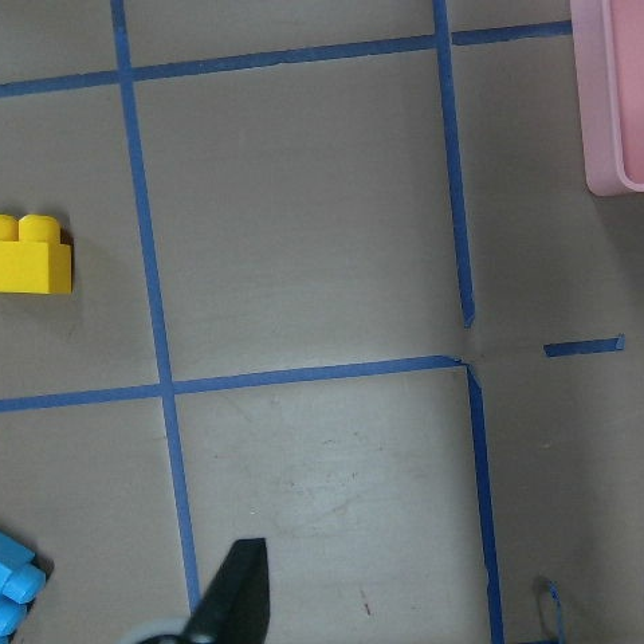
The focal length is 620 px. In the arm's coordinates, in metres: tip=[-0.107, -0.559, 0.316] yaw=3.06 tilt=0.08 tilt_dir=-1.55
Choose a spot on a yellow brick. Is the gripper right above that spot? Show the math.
Yellow brick: pixel (24, 254)
Where the gripper would land: (437, 383)
Error right in the image ≈ -0.297 m
Error up in the image ≈ 0.103 m
Image right, in the arm's axes = (cos(yaw), sin(yaw)) = (cos(3.06), sin(3.06)) = (-0.997, 0.082)
Image up, in the arm's axes = (-sin(yaw), cos(yaw)) = (-0.082, -0.997)
Move = error right · image right + error up · image up = -0.297 · (-0.997, 0.082) + 0.103 · (-0.082, -0.997) = (0.288, -0.127) m
New position = tip + move = (-0.107, -0.559) + (0.288, -0.127) = (0.181, -0.686) m
Length of the move = √(0.288² + (-0.127)²) = 0.315 m
Lined up (within 0.02 m)? 0.315 ≥ 0.02, so no
